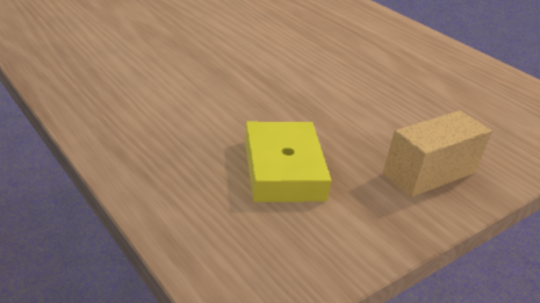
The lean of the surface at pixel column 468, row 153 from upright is 0 degrees.
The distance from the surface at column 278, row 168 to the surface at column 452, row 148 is 172 millimetres.
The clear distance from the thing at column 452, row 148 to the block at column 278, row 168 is 69 millimetres.
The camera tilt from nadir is 55 degrees.
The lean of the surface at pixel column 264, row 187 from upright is 0 degrees.
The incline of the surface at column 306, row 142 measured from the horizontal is 0 degrees.
